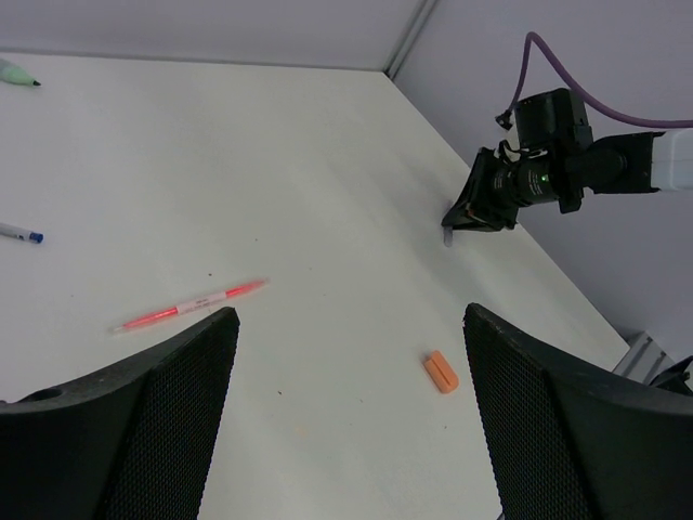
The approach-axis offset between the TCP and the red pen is 0.146 metres.
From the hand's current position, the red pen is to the left.
